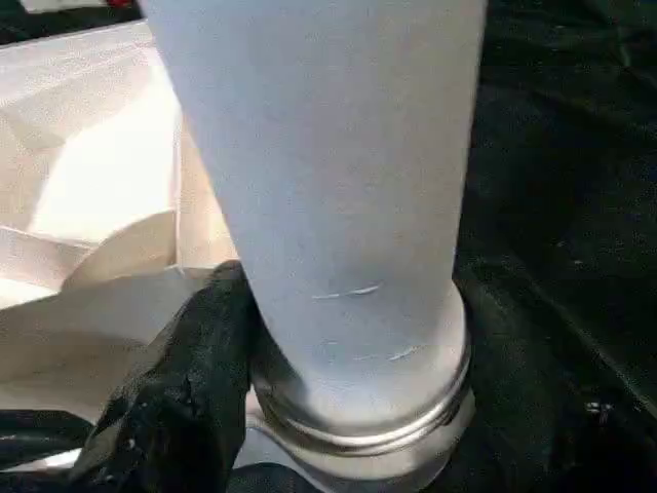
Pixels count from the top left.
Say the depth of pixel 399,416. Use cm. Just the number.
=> 8.7
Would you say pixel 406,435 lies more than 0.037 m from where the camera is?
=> Yes.
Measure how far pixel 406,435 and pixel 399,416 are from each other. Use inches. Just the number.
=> 0.2
